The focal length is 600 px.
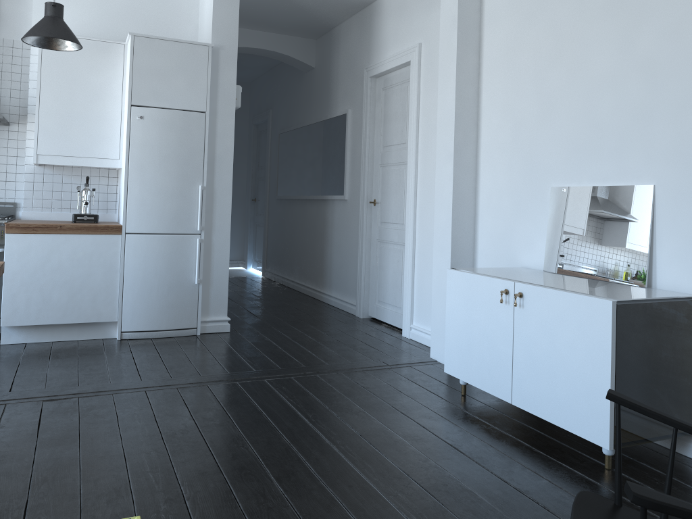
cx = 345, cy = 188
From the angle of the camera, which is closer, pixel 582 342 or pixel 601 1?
pixel 582 342

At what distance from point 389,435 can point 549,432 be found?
0.81 metres

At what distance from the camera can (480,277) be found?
326cm

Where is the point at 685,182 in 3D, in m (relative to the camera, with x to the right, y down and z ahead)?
(1.59, -0.03, 2.79)

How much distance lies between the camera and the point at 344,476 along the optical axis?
2387 millimetres

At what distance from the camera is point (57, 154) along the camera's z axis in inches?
184

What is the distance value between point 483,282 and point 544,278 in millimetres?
1067

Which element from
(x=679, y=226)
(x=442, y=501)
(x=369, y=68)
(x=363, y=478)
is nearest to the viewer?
(x=442, y=501)

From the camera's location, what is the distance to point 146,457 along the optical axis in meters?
2.51

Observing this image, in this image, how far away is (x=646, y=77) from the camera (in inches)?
118

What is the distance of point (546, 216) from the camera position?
3597 millimetres

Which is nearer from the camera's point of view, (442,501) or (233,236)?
(442,501)

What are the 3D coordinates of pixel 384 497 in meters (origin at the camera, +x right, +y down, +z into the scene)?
(0.14, 1.16, 2.23)

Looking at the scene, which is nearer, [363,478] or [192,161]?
[363,478]

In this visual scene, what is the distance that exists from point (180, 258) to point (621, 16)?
3.52 m

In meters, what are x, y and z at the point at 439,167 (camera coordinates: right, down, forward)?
(0.68, -0.15, 4.32)

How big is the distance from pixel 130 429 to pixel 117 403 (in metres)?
0.40

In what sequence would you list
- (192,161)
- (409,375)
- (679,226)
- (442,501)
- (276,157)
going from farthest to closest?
(276,157) → (192,161) → (409,375) → (679,226) → (442,501)

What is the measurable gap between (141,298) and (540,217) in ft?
9.90

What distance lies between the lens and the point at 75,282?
175 inches

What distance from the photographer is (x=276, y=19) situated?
21.4 feet

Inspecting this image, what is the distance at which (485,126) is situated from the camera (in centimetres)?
417

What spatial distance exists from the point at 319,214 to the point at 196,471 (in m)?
4.61
